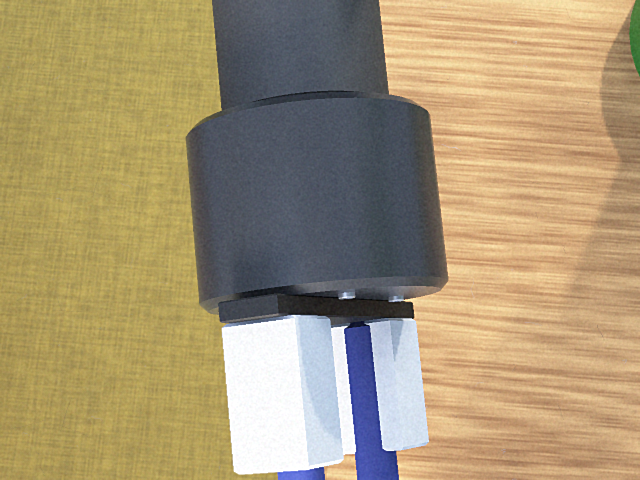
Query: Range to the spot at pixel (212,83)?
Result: 151.1 cm
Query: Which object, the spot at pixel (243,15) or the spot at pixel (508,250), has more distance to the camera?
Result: the spot at pixel (508,250)
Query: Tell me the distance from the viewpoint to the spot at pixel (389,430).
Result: 37.1 cm
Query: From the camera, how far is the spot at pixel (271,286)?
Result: 32.7 cm
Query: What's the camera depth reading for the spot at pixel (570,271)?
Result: 65.0 cm
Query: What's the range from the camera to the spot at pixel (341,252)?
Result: 32.6 cm
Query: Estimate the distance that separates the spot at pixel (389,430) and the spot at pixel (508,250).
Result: 29.9 cm
